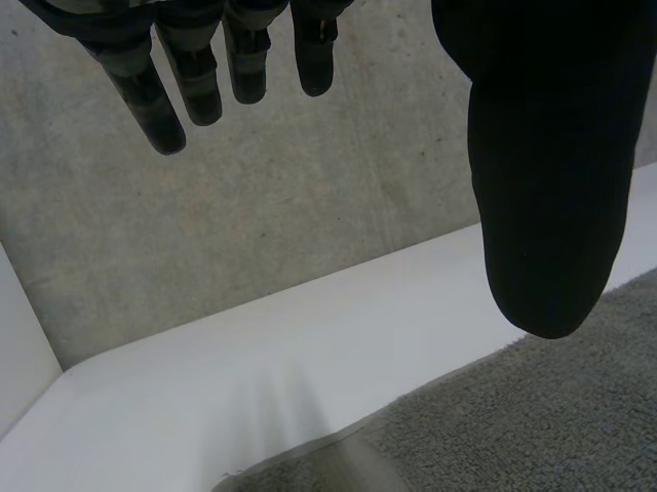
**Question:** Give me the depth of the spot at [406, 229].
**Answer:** ~72.5 cm.

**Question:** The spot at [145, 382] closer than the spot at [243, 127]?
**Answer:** Yes.

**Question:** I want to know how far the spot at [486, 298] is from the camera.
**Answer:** ~43.2 cm.

